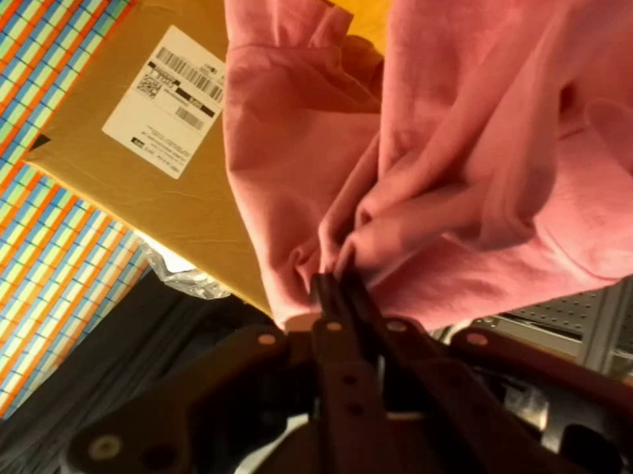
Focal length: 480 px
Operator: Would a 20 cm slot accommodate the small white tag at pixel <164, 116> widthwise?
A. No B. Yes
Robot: B
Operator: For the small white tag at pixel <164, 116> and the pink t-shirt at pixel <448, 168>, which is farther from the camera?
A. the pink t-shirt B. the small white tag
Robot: B
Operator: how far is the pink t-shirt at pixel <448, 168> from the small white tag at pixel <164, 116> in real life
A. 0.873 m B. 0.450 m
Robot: B
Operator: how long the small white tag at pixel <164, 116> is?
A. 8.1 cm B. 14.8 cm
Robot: B
